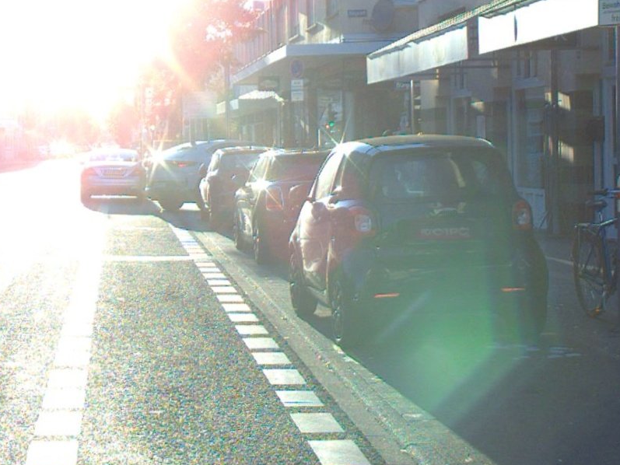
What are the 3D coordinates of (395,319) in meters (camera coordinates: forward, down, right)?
(9.63, 0.62, 0.64)

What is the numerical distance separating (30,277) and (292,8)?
107 feet

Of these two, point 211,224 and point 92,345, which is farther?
point 211,224

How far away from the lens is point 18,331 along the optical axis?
10.6 metres

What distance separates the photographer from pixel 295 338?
10403mm

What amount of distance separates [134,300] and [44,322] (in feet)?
5.54

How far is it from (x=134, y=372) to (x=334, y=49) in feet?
84.6

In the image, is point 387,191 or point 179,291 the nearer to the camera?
point 387,191

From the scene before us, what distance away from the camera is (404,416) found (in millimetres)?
7476

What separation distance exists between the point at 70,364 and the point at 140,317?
8.24ft

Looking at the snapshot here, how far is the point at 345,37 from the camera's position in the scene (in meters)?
35.6

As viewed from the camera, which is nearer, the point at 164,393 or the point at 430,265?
the point at 164,393

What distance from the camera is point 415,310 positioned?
953 centimetres

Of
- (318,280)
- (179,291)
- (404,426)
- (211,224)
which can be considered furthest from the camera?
(211,224)

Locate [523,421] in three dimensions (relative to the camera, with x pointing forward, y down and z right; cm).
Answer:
(746, 104, 124)

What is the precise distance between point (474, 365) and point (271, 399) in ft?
5.47

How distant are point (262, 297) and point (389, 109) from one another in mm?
27751

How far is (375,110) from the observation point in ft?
132

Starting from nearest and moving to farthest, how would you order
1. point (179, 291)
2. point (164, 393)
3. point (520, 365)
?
point (164, 393), point (520, 365), point (179, 291)

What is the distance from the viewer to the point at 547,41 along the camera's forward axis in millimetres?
17185

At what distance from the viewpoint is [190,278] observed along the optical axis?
574 inches

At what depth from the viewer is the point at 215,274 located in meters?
15.0

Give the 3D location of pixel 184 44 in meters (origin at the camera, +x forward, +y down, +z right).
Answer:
(36.04, -5.19, -3.63)
